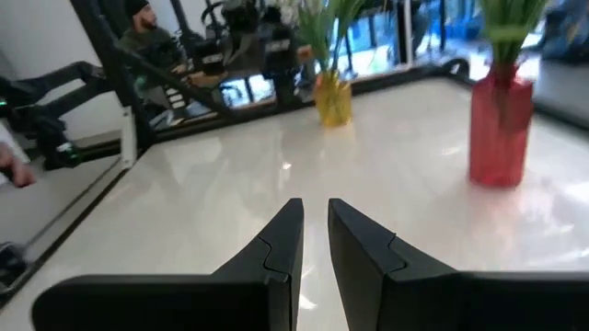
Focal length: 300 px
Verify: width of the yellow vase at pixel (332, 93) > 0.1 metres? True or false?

False.

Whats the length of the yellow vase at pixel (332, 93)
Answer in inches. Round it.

Probably 5 inches.

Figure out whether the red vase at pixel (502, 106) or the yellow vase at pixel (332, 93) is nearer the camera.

The red vase is in front.

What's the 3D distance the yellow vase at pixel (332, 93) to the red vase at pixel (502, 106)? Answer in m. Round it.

The distance is about 0.33 metres.

